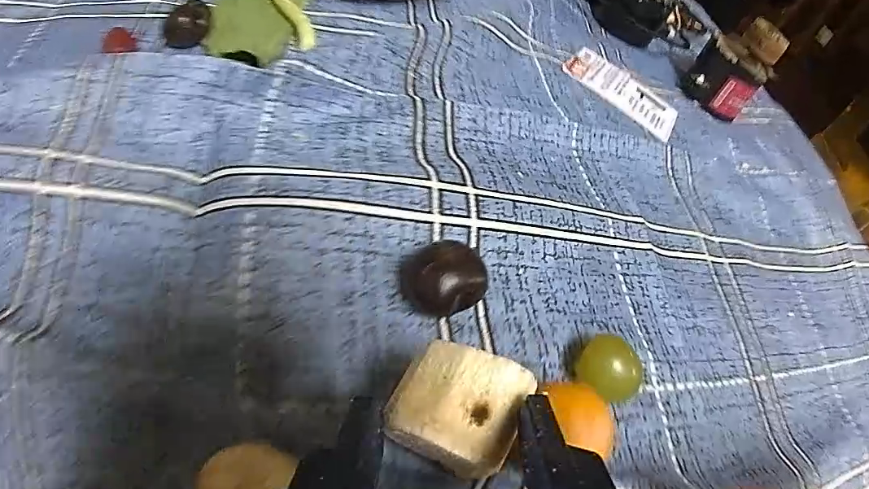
Suppose the dark plum gets packed so it sits right over the green grape at x=609, y=368. In the photo, does the dark plum move right or left?
right

Using the usual image convention with the origin at the top-left corner, which has a smaller row index: the dark plum or the tan fruit at x=242, y=484?
the dark plum

If a robot misplaced the dark plum onto the tan fruit at x=242, y=484's location, which direction in the image fixes it, right or left?
right

Which side of the green grape at x=609, y=368 is the midpoint between the green grape at x=609, y=368 and the tan fruit at x=242, y=484, right or left?
left

Ranking the objects by how close they appear to the image's bottom edge, closest first, does the green grape at x=609, y=368 rank above the dark plum?
yes

